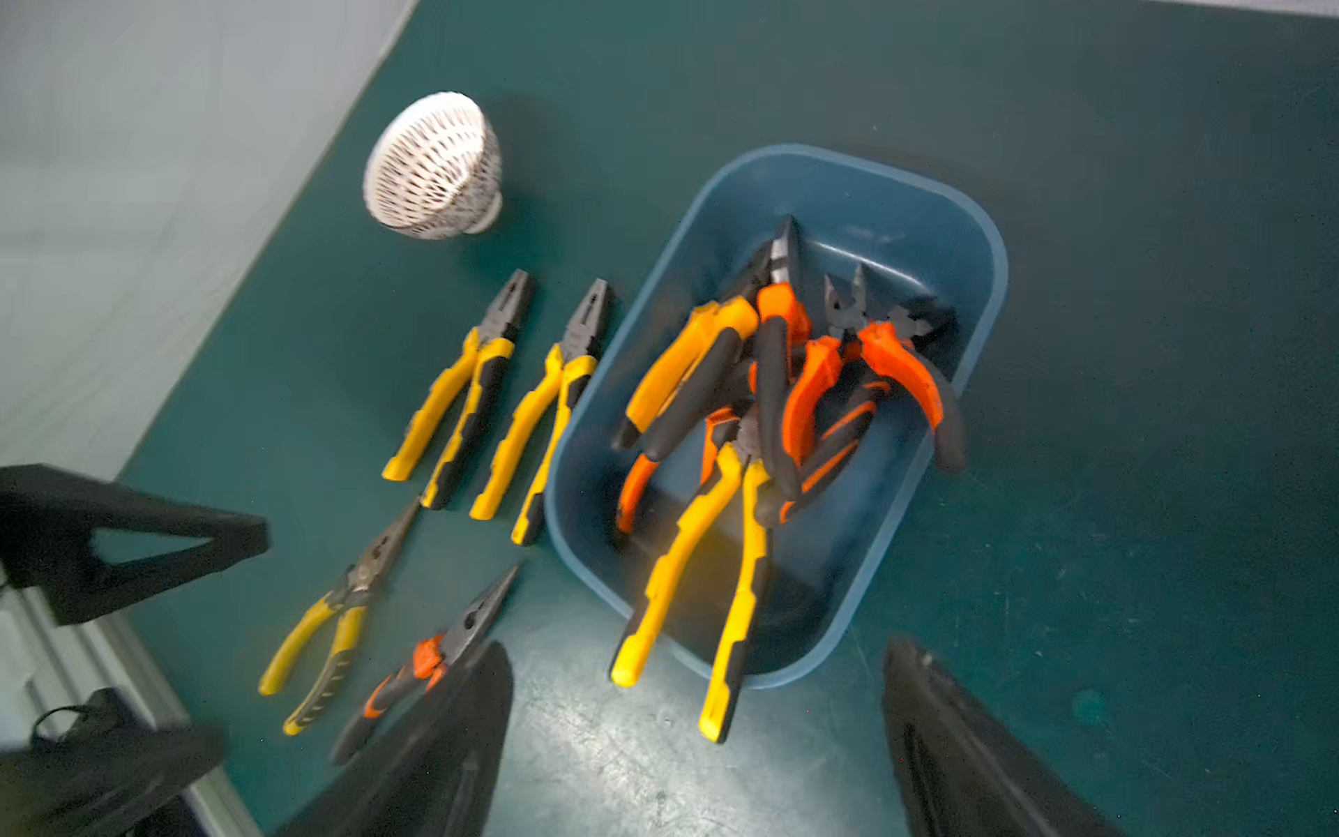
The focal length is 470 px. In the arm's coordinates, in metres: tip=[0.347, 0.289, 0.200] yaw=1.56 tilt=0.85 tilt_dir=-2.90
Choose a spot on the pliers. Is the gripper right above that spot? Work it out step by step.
Pliers: at (569, 364)
Where the gripper would land: (776, 623)
Gap right in the picture ≈ -0.132 m
Gap up in the picture ≈ 0.153 m
Picture right, in the arm's axes = (cos(yaw), sin(yaw)) = (cos(1.56), sin(1.56)) = (0.011, 1.000)
Picture up, in the arm's axes = (-sin(yaw), cos(yaw)) = (-1.000, 0.011)
Move = gap right × picture right + gap up × picture up = -0.132 × (0.011, 1.000) + 0.153 × (-1.000, 0.011) = (-0.154, -0.130) m
Target = tip + move = (0.347, 0.289) + (-0.154, -0.130) = (0.193, 0.159) m
Length of the move = √((-0.154)² + (-0.130)²) = 0.202 m
Lined up (within 0.02 m)? 0.202 ≥ 0.02, so no
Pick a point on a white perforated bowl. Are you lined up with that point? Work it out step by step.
White perforated bowl: at (434, 164)
Where the gripper would land: (776, 623)
Gap right in the picture ≈ -0.266 m
Gap up in the picture ≈ 0.334 m
Picture right, in the arm's axes = (cos(yaw), sin(yaw)) = (cos(1.56), sin(1.56)) = (0.011, 1.000)
Picture up, in the arm's axes = (-sin(yaw), cos(yaw)) = (-1.000, 0.011)
Move = gap right × picture right + gap up × picture up = -0.266 × (0.011, 1.000) + 0.334 × (-1.000, 0.011) = (-0.337, -0.262) m
Target = tip + move = (0.347, 0.289) + (-0.337, -0.262) = (0.010, 0.027) m
Length of the move = √((-0.337)² + (-0.262)²) = 0.427 m
Lined up (within 0.02 m)? 0.427 ≥ 0.02, so no
